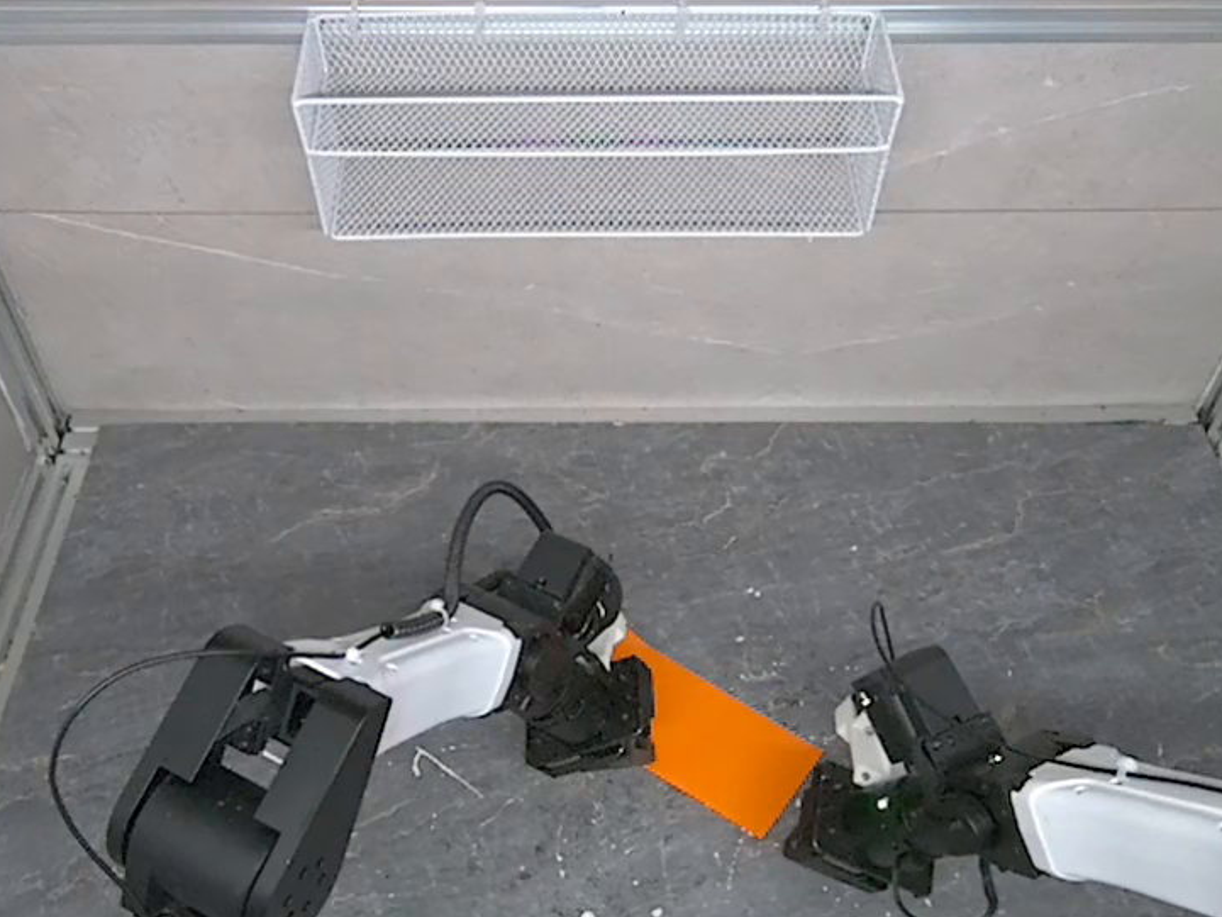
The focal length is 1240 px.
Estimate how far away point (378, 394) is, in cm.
126.0
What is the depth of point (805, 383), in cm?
125.4
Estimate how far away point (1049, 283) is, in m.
1.151
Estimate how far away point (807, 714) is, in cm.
101.9
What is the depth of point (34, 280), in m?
1.151
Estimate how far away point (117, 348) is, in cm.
121.5
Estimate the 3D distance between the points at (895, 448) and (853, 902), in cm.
47.5
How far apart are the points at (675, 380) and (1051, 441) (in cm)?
37.9
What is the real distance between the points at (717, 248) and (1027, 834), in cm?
62.7
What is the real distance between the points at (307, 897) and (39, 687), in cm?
56.8
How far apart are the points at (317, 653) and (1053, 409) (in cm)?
92.8
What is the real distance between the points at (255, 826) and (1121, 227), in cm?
93.5
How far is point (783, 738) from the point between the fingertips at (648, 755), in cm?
11.4
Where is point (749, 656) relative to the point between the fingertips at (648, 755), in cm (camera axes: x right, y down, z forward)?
9.0, -7.2, 6.4
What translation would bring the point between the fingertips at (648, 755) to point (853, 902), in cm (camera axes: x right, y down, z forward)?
14.9, 9.6, -7.2
